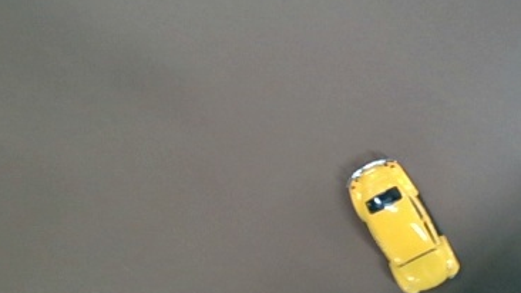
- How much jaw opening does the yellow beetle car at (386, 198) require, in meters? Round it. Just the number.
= 0.04
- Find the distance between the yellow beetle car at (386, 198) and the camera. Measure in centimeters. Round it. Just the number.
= 39
